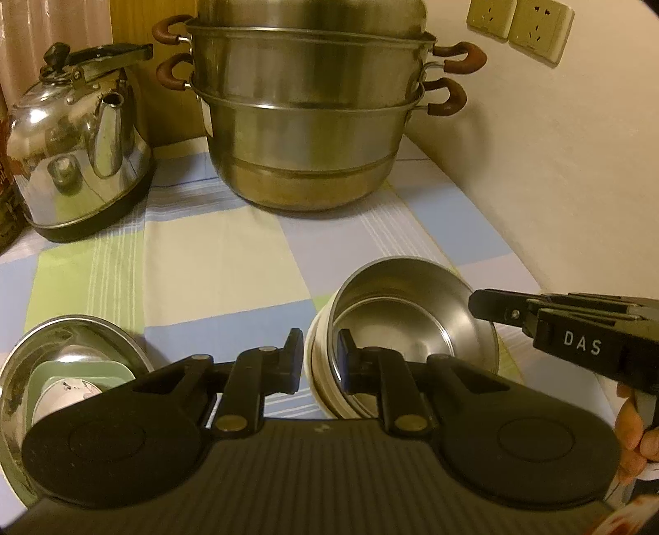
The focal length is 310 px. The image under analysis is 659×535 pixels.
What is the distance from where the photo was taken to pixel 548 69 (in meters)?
0.24

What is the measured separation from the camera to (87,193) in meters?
0.29

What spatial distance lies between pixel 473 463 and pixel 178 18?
48.4cm

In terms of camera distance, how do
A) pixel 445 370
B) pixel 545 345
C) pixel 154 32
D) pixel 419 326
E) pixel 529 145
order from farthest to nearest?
pixel 529 145
pixel 154 32
pixel 419 326
pixel 545 345
pixel 445 370

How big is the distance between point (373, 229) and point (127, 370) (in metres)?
0.31

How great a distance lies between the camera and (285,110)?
0.837 feet

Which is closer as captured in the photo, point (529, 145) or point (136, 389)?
point (136, 389)

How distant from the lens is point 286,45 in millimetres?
213

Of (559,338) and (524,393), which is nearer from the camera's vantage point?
(524,393)

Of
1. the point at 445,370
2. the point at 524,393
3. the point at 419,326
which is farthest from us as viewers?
the point at 419,326

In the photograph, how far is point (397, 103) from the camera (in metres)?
0.28

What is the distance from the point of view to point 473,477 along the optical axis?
4.0 cm

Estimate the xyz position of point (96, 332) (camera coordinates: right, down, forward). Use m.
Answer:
(-0.207, 0.066, 0.220)

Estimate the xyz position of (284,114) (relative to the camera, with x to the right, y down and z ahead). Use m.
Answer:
(-0.035, -0.135, 0.260)

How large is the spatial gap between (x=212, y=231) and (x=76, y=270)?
0.612ft

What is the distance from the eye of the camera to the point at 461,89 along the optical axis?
1.019 feet

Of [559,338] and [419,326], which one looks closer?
[559,338]

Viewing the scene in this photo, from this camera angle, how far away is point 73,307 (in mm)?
258

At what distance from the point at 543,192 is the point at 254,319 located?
383mm

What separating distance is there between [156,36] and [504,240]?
55.3 cm

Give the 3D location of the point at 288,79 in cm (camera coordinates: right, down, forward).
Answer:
(-3.0, -16.1, 23.8)

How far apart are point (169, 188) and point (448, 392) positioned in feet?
1.40

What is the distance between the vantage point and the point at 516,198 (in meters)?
0.37
